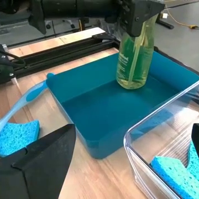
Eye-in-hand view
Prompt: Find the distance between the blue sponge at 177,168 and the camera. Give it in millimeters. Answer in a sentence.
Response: Looking through the camera, the blue sponge at 177,168 is about 224 mm away.

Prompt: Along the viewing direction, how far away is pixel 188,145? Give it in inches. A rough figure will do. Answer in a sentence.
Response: Looking through the camera, pixel 188,145 is about 12 in away.

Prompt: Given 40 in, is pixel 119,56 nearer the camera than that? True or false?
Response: True

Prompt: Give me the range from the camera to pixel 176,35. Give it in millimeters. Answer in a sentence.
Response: The z-distance from the camera to pixel 176,35 is 2713 mm.

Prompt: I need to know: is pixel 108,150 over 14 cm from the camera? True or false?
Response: True

